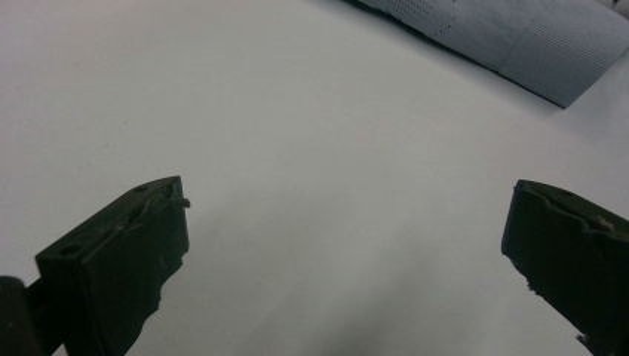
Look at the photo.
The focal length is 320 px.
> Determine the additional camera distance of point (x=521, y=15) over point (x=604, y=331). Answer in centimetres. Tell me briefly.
16 cm.
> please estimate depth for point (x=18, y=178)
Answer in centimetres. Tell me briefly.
I'd estimate 16 cm.
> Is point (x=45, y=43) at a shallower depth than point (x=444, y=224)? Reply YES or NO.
NO.
